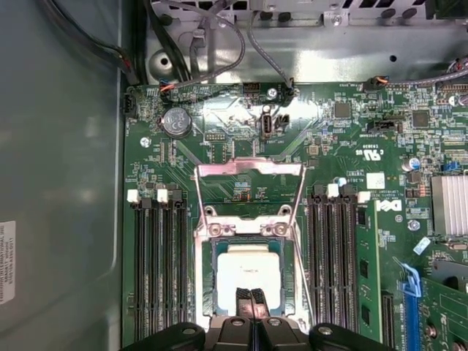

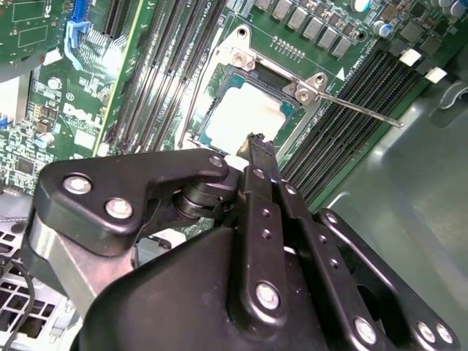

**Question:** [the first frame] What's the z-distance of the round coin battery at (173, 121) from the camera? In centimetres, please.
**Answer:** Around 20.9 centimeters

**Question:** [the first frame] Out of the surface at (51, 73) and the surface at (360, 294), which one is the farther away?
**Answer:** The surface at (360, 294)

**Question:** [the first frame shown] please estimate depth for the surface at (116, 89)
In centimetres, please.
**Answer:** Around 20.8 centimeters

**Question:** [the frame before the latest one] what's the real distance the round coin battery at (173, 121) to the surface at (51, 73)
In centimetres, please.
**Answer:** Around 8.6 centimeters

